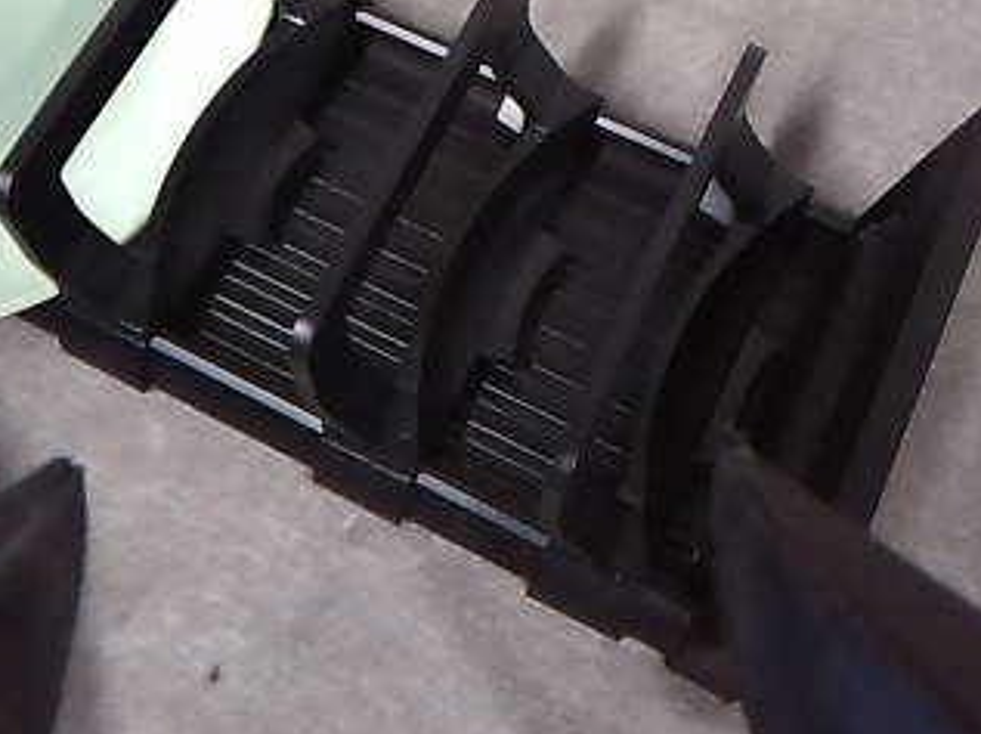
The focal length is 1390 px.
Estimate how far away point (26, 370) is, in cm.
34.3
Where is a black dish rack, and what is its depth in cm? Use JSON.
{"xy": [502, 308], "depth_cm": 33.2}
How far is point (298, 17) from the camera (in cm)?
35.1
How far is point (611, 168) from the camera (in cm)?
35.5
